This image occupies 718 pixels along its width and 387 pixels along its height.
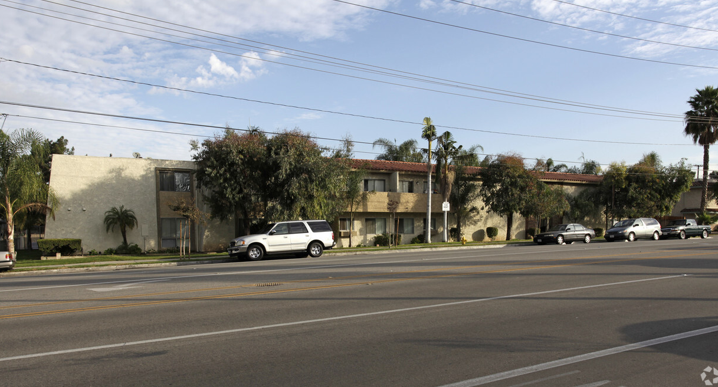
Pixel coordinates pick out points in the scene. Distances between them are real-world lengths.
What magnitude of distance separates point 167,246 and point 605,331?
28038mm

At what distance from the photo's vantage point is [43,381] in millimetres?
5021

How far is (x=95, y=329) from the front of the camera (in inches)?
289

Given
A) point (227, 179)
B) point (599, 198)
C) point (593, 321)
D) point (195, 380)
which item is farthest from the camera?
point (599, 198)

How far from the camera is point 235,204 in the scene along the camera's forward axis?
26.5 meters

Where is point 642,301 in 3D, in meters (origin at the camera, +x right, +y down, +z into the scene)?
(5.61, 2.14, 9.05)

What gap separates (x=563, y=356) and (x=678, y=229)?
3734 centimetres

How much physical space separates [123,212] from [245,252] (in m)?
11.7

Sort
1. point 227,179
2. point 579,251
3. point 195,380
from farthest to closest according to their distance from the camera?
point 227,179 > point 579,251 > point 195,380

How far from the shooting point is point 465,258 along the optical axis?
1900 centimetres

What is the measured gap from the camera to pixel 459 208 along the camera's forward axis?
37.0m

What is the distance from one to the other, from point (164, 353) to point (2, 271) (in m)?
16.9

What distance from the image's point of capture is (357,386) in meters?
4.73

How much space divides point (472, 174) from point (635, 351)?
31.6 m

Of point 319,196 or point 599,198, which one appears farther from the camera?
point 599,198

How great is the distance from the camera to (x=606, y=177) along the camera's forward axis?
4152 centimetres

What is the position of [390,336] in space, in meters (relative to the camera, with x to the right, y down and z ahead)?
(0.45, 2.07, 6.61)

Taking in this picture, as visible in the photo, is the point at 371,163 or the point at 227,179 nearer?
the point at 227,179

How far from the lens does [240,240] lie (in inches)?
833

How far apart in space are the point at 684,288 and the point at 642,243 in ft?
67.5

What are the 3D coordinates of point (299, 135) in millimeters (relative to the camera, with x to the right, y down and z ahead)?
(-3512, -3421, 26955)

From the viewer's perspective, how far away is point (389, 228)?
35780 millimetres

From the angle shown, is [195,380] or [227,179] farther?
[227,179]
